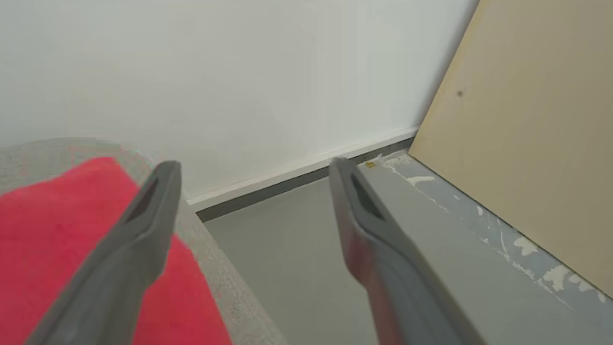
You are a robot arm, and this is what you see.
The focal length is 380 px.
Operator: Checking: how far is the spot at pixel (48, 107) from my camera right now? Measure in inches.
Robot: About 15.2 in from the camera.
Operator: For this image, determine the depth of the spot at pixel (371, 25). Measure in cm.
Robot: Around 61.7 cm.
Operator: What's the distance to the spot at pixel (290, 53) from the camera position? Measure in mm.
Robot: Close to 549 mm.
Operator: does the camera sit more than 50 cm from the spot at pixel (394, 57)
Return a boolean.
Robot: True
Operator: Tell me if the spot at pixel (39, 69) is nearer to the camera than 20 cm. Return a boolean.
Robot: False
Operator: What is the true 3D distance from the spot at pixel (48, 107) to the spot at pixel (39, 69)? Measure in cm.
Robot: I get 4.4 cm.
